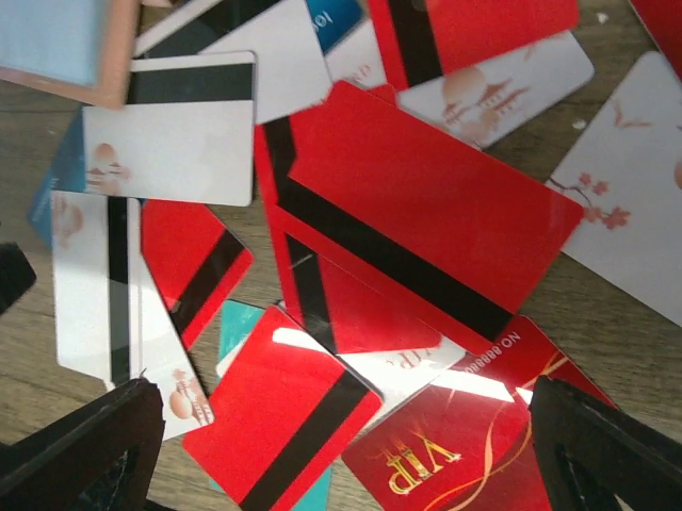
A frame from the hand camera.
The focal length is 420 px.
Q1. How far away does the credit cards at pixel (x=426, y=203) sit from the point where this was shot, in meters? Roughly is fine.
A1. 0.13 m

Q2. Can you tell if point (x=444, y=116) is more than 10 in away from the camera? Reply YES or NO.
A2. NO

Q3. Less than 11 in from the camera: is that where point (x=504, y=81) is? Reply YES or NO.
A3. YES

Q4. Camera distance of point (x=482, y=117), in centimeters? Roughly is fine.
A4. 12 cm

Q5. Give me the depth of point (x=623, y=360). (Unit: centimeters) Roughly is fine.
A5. 12 cm

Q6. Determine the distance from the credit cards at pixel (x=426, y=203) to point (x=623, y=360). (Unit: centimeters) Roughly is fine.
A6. 7 cm

